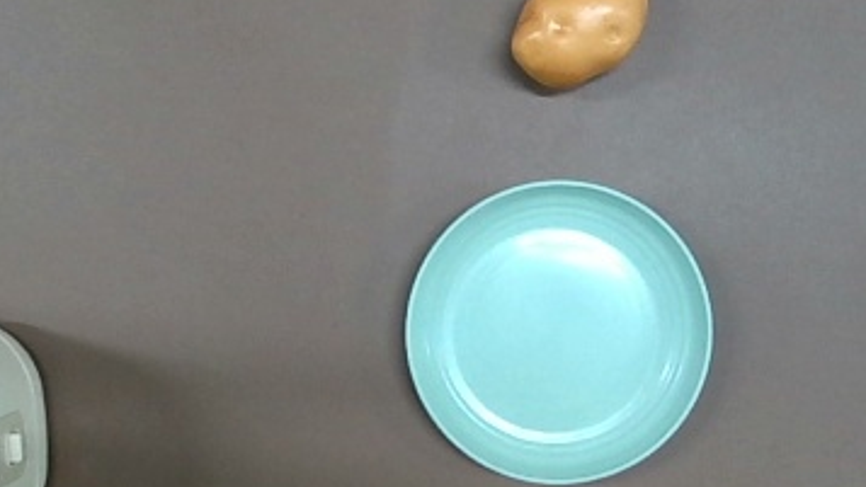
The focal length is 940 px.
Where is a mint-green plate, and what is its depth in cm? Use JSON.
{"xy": [559, 333], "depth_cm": 62.2}
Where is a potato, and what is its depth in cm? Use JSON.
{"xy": [578, 23], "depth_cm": 56.0}
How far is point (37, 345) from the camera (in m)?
0.638
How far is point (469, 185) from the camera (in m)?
0.622
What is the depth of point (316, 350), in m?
0.634
